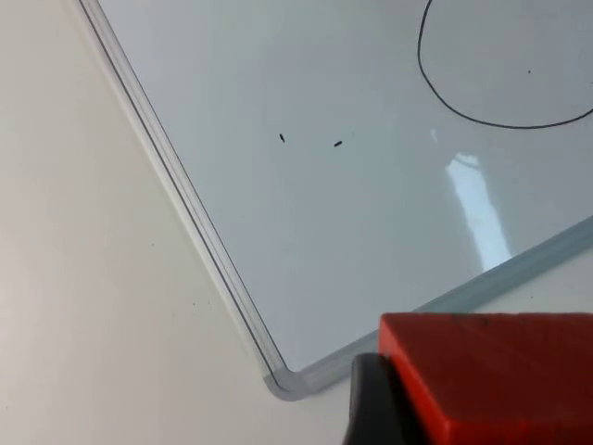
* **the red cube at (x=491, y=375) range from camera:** 0.096 m
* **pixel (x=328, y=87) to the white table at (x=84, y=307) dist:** 0.222 m
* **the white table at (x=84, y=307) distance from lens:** 0.384 m
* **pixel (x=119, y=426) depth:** 0.381 m
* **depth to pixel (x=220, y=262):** 0.384 m
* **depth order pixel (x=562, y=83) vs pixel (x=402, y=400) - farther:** pixel (x=562, y=83)
